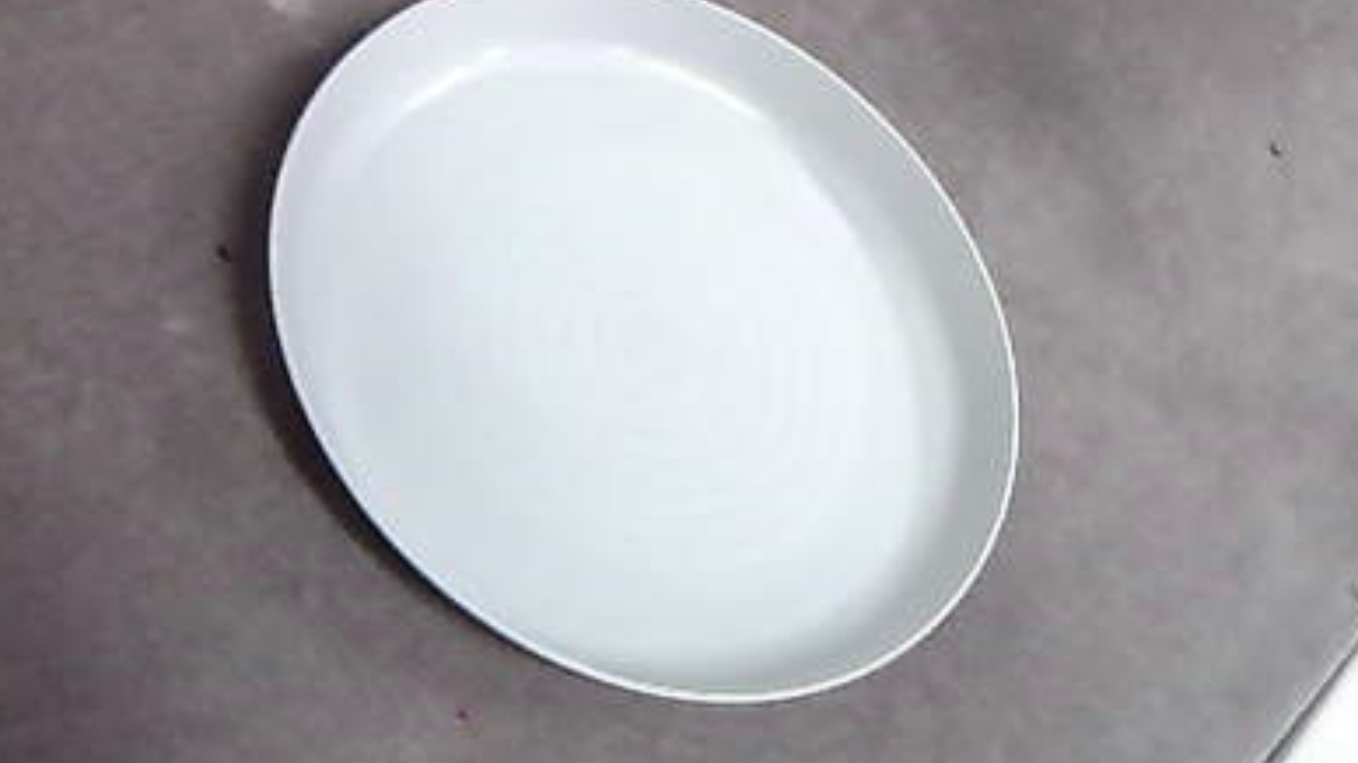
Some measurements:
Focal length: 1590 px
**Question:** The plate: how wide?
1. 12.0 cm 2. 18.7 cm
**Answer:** 2.

